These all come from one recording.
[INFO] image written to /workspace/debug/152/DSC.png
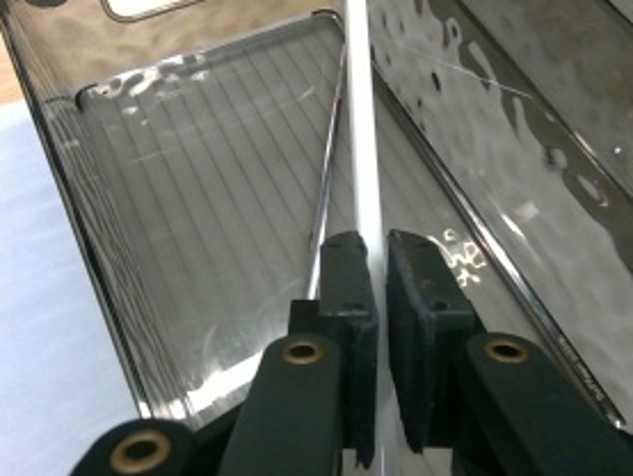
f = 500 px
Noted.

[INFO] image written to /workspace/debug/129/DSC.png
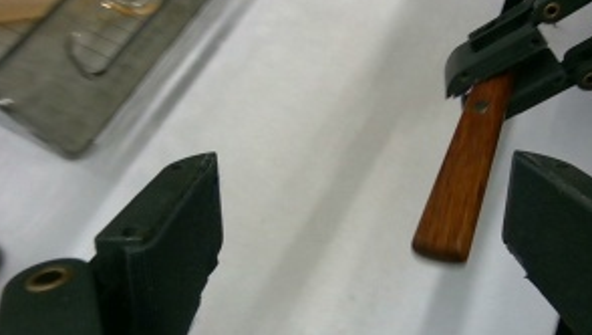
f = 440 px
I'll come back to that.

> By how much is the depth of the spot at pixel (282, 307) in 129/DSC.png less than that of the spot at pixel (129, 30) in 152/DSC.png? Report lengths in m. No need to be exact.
0.04 m
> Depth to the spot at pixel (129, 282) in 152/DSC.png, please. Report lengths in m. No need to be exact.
0.17 m
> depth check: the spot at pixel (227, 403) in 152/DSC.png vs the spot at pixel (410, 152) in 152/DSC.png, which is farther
The spot at pixel (410, 152) in 152/DSC.png
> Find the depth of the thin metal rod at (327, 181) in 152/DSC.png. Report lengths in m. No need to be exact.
0.23 m
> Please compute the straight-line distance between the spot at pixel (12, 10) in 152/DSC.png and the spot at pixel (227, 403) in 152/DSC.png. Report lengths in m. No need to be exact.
0.17 m
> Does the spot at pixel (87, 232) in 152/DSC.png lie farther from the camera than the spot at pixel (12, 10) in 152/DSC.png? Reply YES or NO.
NO
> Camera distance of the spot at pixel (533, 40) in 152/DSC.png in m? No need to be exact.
0.22 m
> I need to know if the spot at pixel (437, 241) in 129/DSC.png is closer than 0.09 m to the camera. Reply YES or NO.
NO
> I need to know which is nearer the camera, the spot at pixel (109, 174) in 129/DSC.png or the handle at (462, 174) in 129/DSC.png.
The handle at (462, 174) in 129/DSC.png
